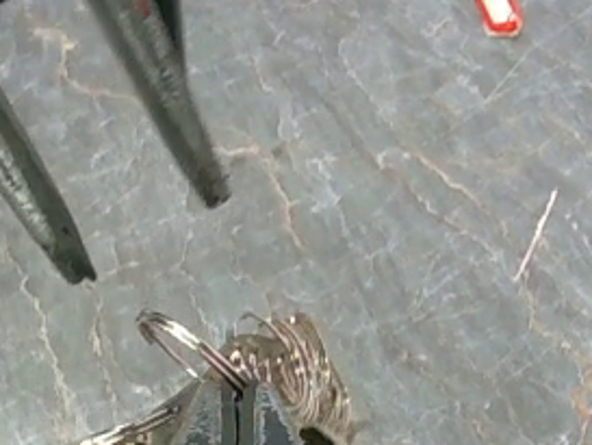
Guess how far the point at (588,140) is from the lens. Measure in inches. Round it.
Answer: 20 inches
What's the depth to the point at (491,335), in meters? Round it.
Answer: 0.44 meters
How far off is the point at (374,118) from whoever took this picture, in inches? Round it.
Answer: 21 inches
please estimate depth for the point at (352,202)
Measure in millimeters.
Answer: 490 millimeters
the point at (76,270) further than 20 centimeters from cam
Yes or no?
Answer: no
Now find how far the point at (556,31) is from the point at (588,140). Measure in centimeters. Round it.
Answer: 9 centimeters
